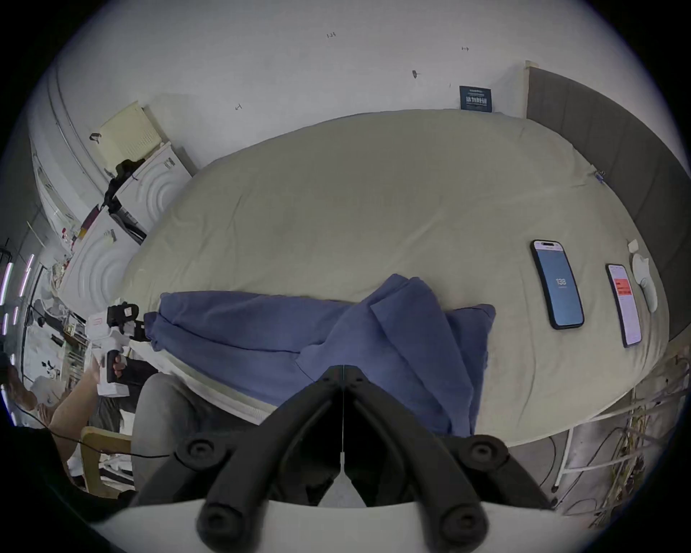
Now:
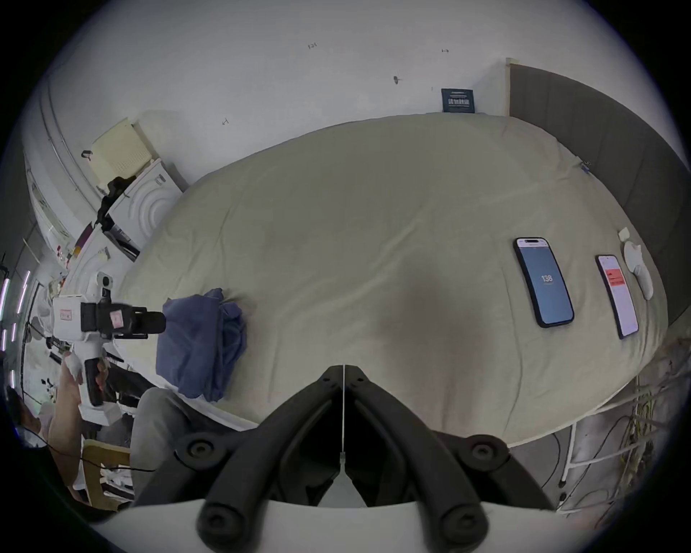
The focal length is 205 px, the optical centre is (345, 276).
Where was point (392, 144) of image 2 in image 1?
[409, 137]
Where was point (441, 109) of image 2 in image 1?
[458, 106]
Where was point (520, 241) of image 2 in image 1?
[537, 243]
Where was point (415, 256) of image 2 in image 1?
[434, 251]
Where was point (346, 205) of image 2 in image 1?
[363, 196]
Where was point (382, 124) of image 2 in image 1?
[398, 117]
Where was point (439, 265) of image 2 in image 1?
[457, 262]
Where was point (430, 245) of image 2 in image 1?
[448, 242]
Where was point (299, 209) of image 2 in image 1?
[315, 198]
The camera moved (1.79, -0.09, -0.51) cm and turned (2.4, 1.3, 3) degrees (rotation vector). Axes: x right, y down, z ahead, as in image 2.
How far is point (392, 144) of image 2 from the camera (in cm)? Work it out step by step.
Match in image 1: (409, 137)
Lens distortion: too large to triangulate
Depth by eye ≈ 54.3 cm
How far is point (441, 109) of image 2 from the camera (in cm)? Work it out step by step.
Match in image 1: (458, 106)
Lens distortion: too large to triangulate
Depth by eye ≈ 74.8 cm
